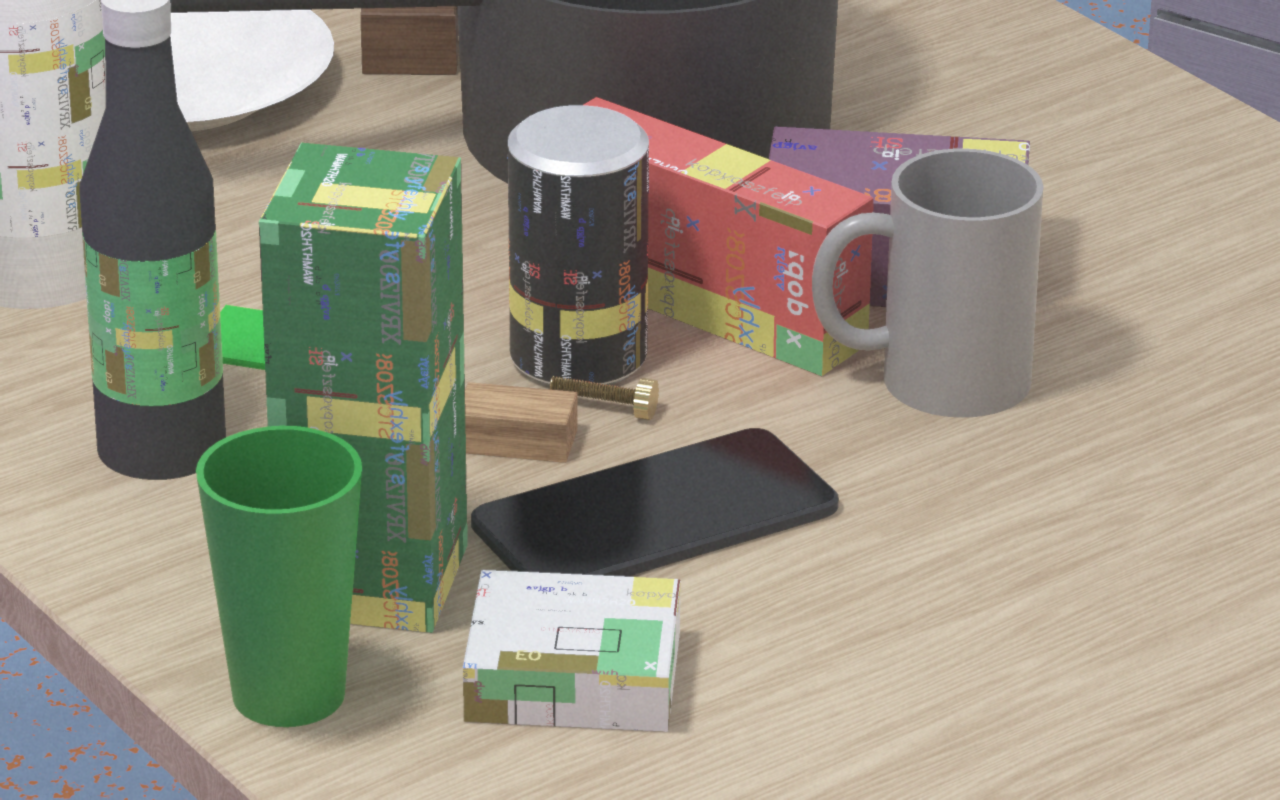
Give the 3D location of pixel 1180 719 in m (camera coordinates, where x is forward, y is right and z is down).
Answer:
(1.857, 0.229, 0.135)

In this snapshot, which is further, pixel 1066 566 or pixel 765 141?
pixel 765 141

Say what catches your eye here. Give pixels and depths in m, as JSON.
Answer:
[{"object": "phone", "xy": [657, 508], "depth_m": 1.981}, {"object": "can", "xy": [578, 244], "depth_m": 2.040}]

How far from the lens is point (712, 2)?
237.6 cm

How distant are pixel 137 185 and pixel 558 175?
202 mm

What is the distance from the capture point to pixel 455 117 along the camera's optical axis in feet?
7.62

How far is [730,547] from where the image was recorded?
1.97m

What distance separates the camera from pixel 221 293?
7.094 ft

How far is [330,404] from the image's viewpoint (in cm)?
185.7

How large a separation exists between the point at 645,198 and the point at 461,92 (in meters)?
0.27

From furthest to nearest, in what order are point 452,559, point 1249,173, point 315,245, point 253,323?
point 1249,173
point 253,323
point 452,559
point 315,245

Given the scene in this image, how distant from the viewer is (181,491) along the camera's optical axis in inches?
78.99

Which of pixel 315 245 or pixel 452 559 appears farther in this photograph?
pixel 452 559

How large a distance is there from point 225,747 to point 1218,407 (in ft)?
1.73

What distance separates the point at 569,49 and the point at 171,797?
86.7 cm

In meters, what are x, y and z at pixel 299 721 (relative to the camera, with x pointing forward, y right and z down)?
(1.847, -0.143, 0.135)

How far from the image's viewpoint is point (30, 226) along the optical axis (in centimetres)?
212.4

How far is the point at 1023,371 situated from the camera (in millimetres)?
2071
